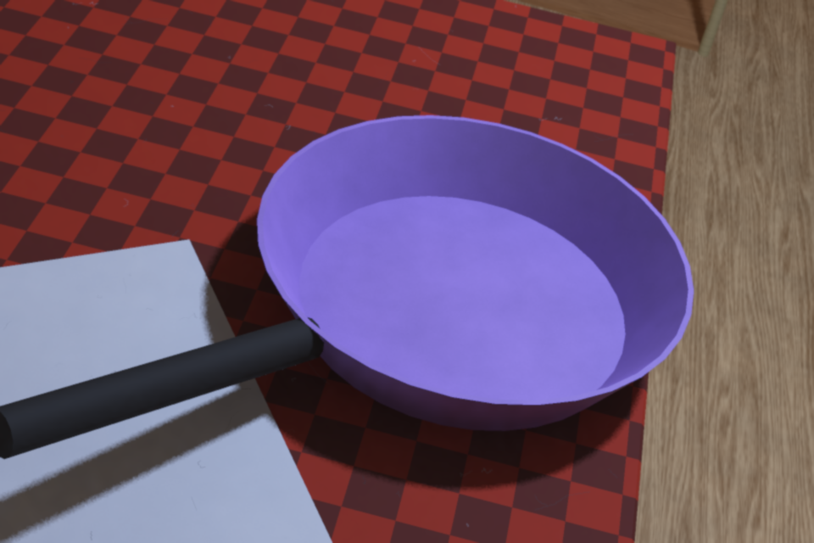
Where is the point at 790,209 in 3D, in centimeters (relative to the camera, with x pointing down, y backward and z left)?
(-9.4, -208.3, -58.7)

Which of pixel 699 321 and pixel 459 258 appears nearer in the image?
pixel 459 258

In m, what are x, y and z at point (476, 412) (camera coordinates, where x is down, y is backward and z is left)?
(0.069, -0.668, -0.034)

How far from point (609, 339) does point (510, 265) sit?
0.08 m

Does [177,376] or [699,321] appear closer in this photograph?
[177,376]

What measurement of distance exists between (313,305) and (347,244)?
0.06 m

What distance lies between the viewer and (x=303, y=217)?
77.5 centimetres

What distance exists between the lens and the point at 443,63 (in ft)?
3.15

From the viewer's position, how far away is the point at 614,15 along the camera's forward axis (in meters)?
2.44

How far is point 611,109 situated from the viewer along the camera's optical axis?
952mm

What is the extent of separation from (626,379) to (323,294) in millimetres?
176

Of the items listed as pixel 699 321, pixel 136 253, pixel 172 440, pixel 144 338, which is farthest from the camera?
pixel 699 321

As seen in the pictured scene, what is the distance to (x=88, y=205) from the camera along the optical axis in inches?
30.78

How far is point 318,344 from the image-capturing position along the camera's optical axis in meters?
0.67

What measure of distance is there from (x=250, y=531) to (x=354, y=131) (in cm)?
27.4

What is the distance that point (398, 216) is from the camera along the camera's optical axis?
0.81 m

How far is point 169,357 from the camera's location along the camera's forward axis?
0.62m
